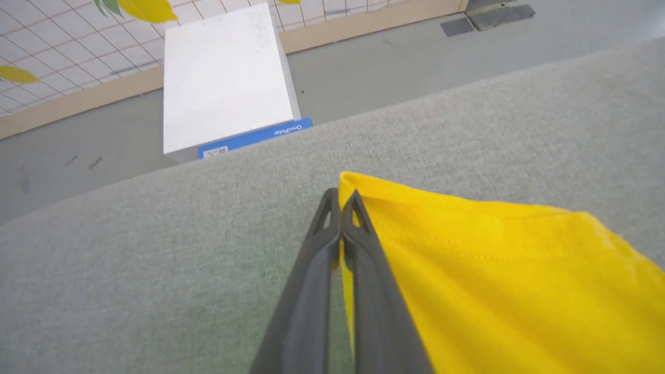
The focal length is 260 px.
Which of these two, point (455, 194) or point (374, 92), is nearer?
point (455, 194)

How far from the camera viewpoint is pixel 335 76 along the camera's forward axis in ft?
1.992

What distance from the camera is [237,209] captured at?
14.0 centimetres

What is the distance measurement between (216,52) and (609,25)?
3.186 feet

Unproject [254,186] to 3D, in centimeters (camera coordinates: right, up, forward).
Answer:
(-4.5, -0.5, 14.6)

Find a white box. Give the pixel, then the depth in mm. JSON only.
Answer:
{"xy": [223, 78], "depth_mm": 445}

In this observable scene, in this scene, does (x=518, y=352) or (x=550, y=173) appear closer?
(x=518, y=352)

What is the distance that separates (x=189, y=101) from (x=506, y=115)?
0.465 m

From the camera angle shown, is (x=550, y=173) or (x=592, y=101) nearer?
(x=550, y=173)

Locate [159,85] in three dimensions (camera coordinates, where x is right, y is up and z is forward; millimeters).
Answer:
(-441, 236, 637)

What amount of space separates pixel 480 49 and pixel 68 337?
0.809 metres

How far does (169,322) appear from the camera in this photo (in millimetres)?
120

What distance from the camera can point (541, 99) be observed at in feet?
0.496

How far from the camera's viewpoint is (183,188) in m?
0.154

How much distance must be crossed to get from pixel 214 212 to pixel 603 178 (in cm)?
20.4

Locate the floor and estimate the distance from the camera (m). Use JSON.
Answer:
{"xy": [389, 68], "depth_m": 0.612}

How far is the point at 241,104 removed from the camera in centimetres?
41.9

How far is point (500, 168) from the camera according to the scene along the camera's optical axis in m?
0.131

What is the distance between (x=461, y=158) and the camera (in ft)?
0.452
